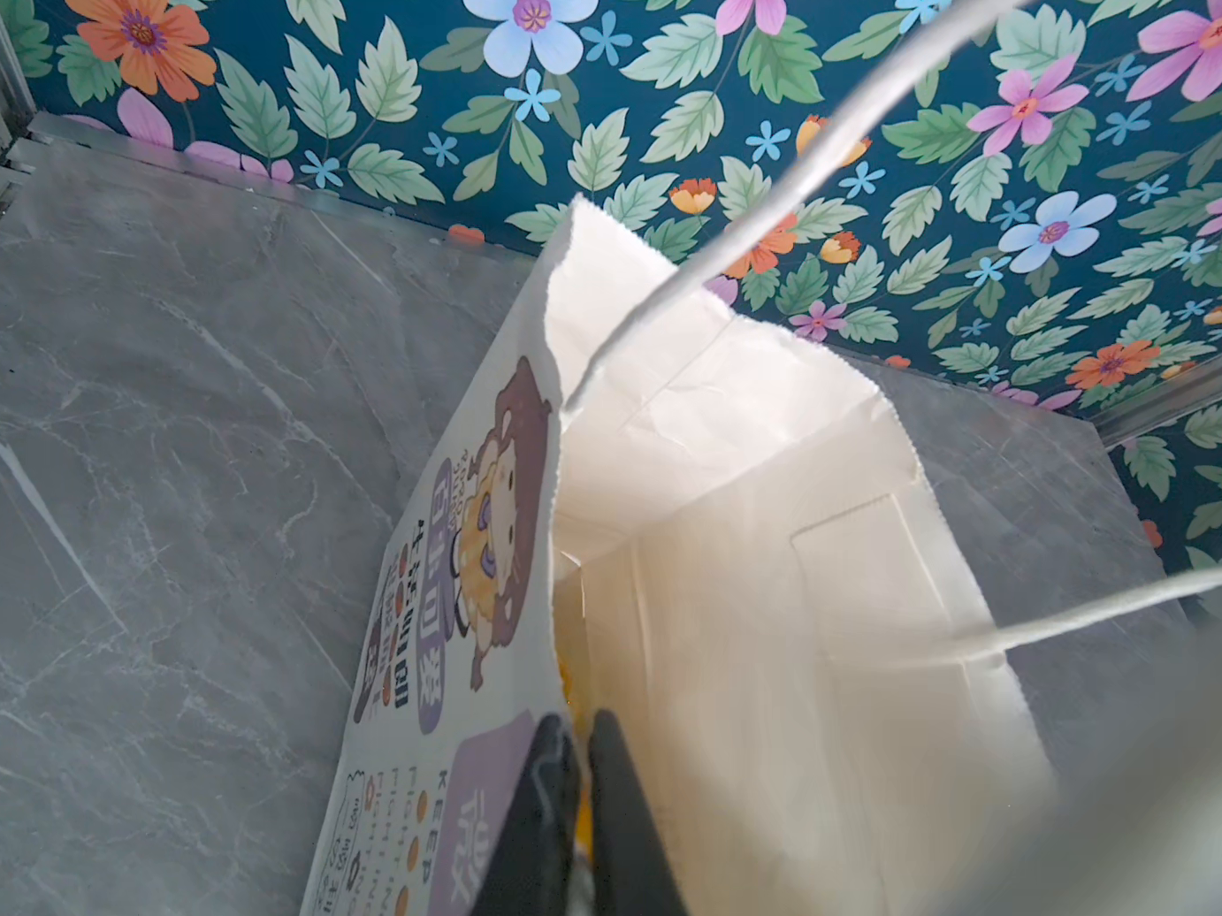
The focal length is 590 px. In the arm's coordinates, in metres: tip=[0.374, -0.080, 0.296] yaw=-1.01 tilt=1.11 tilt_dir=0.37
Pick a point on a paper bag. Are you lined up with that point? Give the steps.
Paper bag: pixel (866, 801)
Spot straight below the gripper: (380, 820)
Error right in the picture: about 0.114 m
Error up in the picture: about -0.002 m
Picture right, in the arm's axes = (cos(yaw), sin(yaw)) = (cos(-1.01), sin(-1.01)) = (0.532, -0.847)
Picture up, in the arm's axes = (-sin(yaw), cos(yaw)) = (0.847, 0.532)
Move = error right * picture right + error up * picture up = 0.114 * (0.532, -0.847) + (-0.002) * (0.847, 0.532) = (0.059, -0.098) m
Target = tip + move = (0.374, -0.080) + (0.059, -0.098) = (0.433, -0.178) m
Length of the move = sqrt(0.059^2 + (-0.098)^2) = 0.114 m
Lined up (within 0.02 m)? 0.114 >= 0.02, so no
